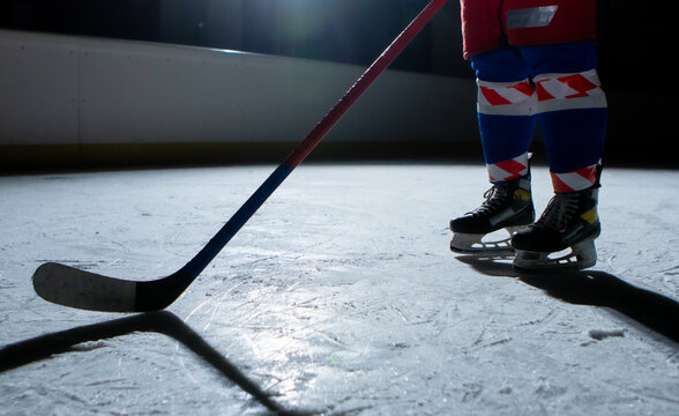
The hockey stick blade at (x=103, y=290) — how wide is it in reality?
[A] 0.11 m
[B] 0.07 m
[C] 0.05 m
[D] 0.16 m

B

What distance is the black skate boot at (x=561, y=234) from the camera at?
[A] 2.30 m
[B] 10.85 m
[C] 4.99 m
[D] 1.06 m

A

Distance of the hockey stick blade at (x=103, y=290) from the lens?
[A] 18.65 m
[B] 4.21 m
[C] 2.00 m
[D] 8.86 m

C

